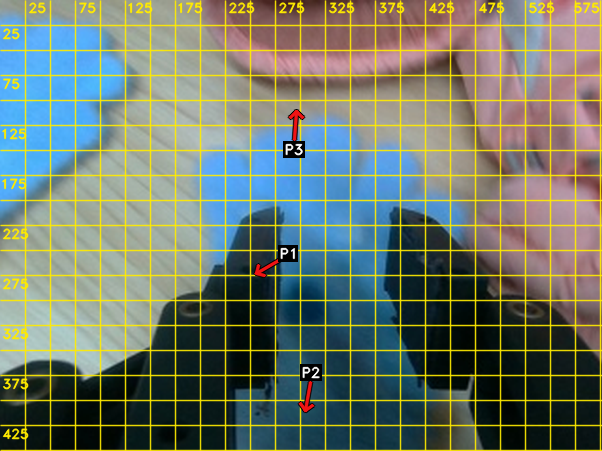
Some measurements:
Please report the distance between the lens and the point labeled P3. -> From where the picture was taken, the point labeled P3 is about 16.0 cm away.
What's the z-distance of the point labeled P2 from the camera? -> The distance between the lens and the point labeled P2 is 11.5 cm.
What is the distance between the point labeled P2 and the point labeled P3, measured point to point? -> The straight-line distance between the point labeled P2 and the point labeled P3 is 10.7 cm.
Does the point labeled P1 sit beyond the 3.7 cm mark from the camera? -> Yes
